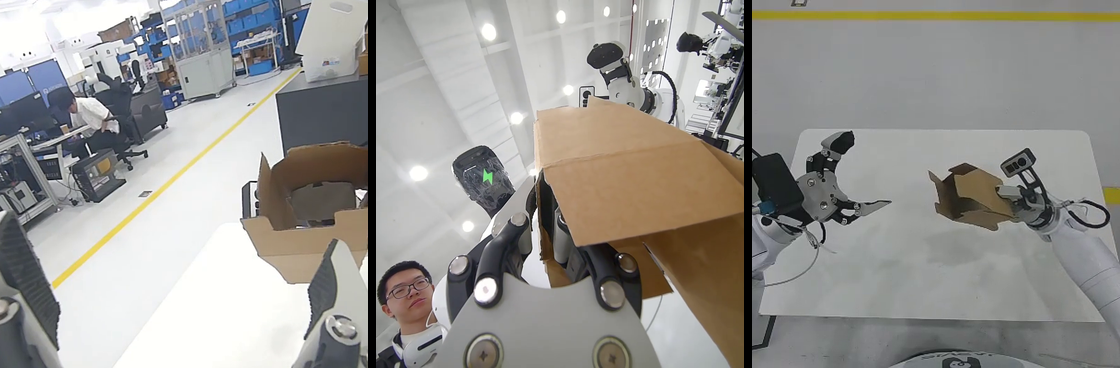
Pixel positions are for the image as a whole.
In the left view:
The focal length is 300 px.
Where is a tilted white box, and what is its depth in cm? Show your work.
Location: (338, 23)
Opposite edges: (307, 16), (364, 34)
Span in pixels = √((364 - 307)² + (34 - 16)²) = 60 px
True span ≈ 20.9 cm
Depth = focal length × true span / span in pixels = 300 × 20.9 / 60 = 104.5 cm
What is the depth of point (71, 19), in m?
7.387
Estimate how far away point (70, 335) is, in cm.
166.6
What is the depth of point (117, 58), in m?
4.751
